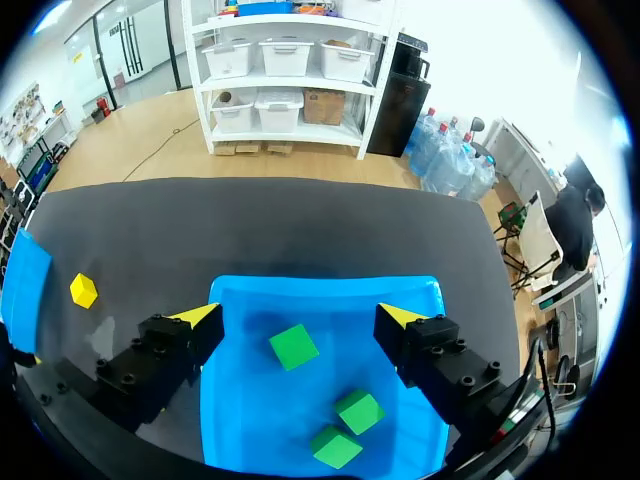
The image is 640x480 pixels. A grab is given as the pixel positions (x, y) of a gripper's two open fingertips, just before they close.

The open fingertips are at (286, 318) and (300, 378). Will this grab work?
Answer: No

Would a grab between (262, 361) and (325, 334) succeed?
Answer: Yes

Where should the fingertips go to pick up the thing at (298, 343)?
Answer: [[261, 354], [325, 341]]

